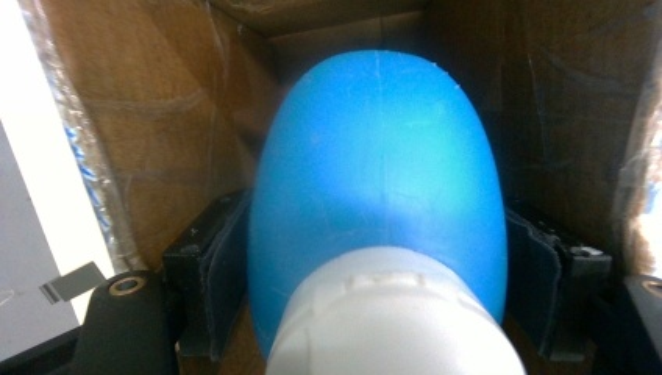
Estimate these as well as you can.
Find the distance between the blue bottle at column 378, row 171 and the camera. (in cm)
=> The range from the camera to the blue bottle at column 378, row 171 is 6.5 cm.
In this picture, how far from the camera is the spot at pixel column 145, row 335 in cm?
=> The photo places the spot at pixel column 145, row 335 at a depth of 5.1 cm.
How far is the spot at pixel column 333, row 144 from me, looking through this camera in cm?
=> The estimated depth of the spot at pixel column 333, row 144 from the camera is 6.8 cm.
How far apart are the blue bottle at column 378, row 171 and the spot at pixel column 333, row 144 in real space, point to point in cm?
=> The blue bottle at column 378, row 171 and the spot at pixel column 333, row 144 are 1.0 cm apart.
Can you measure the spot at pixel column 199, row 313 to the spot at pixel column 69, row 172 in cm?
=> The real-world distance between the spot at pixel column 199, row 313 and the spot at pixel column 69, row 172 is approximately 25.7 cm.
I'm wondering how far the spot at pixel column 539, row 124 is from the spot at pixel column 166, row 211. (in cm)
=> A straight line from the spot at pixel column 166, row 211 to the spot at pixel column 539, row 124 would be 9.5 cm long.
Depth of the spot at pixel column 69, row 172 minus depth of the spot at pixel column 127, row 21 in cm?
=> The depth gap between the spot at pixel column 127, row 21 and the farther spot at pixel column 69, row 172 is 17.9 cm.
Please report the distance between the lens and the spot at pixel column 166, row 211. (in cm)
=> The estimated depth of the spot at pixel column 166, row 211 from the camera is 7.8 cm.
